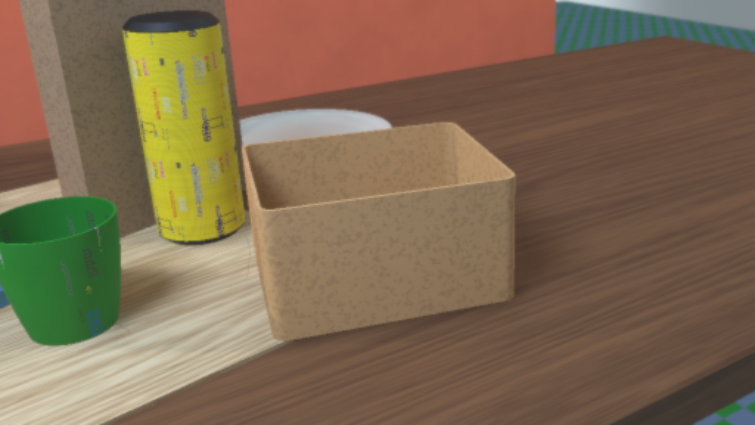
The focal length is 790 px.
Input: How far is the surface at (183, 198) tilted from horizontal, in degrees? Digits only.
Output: 90
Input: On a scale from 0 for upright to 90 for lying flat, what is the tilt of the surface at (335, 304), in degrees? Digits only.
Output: 0
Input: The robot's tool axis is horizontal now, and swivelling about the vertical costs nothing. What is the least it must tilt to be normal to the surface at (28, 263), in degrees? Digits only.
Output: 4
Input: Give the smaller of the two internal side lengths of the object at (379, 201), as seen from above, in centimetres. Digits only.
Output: 10.2
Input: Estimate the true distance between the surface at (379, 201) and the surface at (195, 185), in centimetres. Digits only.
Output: 15.2
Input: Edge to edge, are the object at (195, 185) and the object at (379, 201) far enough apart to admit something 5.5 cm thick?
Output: no
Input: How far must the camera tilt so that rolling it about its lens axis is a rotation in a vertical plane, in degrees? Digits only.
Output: 23
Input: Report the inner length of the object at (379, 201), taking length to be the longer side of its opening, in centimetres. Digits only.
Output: 12.2
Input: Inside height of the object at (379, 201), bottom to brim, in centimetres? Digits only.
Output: 6.6
